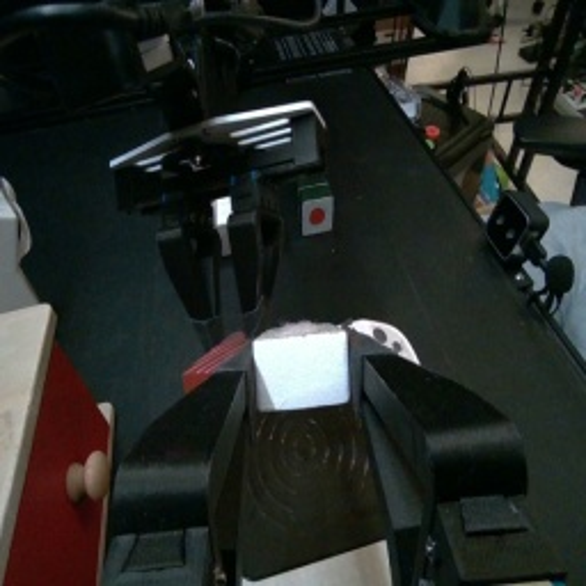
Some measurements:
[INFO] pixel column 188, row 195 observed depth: 21.1 centimetres
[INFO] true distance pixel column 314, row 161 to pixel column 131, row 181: 10.8 centimetres
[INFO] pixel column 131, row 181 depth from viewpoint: 21.0 centimetres
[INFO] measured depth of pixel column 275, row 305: 37.0 centimetres
